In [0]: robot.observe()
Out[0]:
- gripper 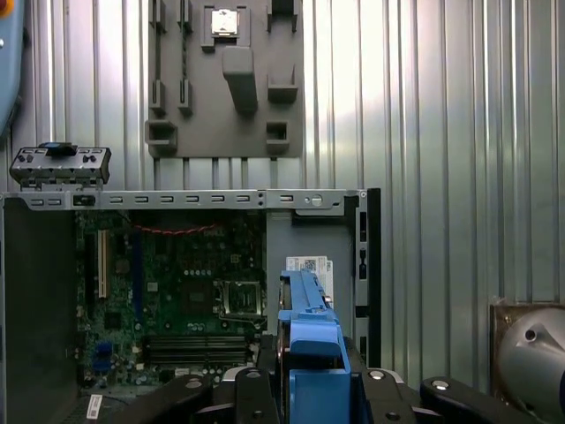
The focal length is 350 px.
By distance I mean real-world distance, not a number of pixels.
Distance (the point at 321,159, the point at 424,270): 212 mm.
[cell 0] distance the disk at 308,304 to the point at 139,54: 460 mm.
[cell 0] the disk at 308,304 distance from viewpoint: 159 mm.
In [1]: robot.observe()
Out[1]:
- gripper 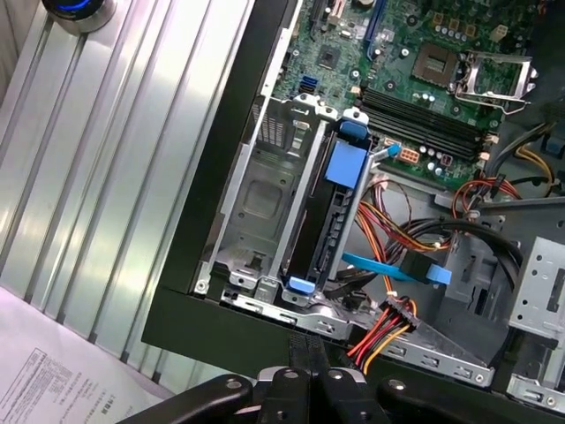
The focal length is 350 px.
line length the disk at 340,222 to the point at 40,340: 363 mm.
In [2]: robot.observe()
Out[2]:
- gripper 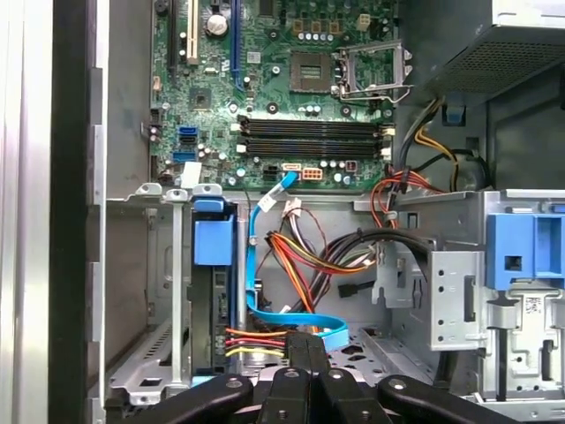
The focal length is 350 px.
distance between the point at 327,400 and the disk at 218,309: 125 mm.
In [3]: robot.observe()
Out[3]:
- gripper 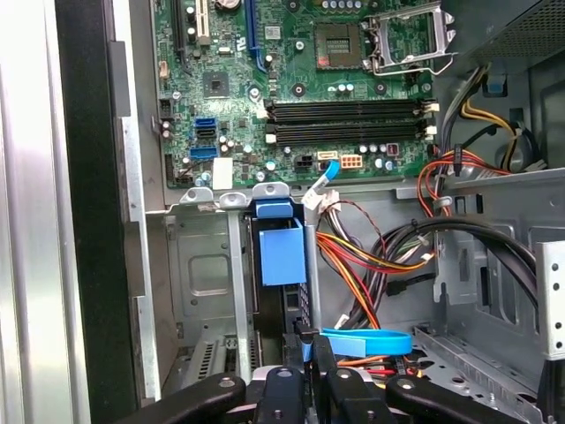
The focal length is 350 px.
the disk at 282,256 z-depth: 168 mm.
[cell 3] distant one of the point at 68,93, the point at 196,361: The point at 196,361.
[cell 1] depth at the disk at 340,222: 239 mm.
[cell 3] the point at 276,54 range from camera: 308 mm.
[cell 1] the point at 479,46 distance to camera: 374 mm.
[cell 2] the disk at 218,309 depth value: 215 mm.
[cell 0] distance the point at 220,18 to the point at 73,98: 226 mm.
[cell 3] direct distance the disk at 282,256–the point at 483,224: 166 mm.
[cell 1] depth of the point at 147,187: 384 mm.
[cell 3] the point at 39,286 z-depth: 139 mm.
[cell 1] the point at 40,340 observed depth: 380 mm.
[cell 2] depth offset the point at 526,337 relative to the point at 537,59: -48 mm.
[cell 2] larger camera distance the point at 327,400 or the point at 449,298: The point at 449,298.
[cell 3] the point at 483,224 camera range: 249 mm.
